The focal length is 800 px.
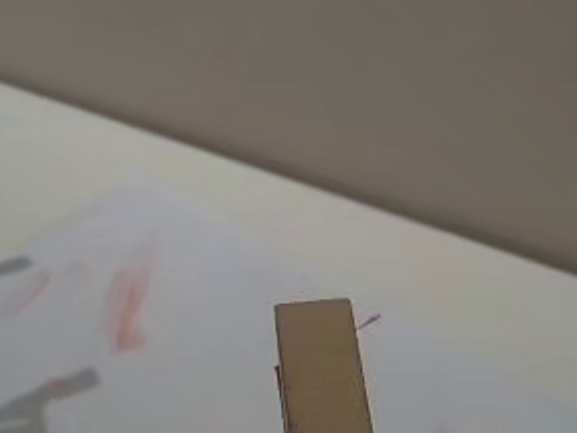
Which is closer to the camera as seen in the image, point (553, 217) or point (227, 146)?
point (553, 217)

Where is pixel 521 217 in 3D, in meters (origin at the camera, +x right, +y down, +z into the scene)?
(0.123, 0.001, 0.417)

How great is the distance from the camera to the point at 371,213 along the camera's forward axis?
425mm

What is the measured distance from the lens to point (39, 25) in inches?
19.69

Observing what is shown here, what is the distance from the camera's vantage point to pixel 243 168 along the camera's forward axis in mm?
461

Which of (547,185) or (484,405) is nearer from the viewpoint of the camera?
(484,405)

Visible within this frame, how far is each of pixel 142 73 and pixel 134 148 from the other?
4.6 centimetres

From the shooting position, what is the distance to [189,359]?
0.341 meters

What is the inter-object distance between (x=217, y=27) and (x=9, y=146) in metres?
0.141

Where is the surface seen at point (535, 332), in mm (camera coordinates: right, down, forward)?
(112, 53, 353)

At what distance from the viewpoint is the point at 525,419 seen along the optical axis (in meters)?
0.316

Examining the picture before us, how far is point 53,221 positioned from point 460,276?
20.8 cm

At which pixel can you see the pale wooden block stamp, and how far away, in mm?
[322, 383], 167 mm

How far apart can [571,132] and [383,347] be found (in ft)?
0.454

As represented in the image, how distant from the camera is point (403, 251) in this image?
1.310 feet

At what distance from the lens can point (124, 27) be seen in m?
0.470

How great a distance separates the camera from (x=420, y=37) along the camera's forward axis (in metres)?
0.386

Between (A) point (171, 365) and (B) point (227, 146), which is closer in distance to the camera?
(A) point (171, 365)
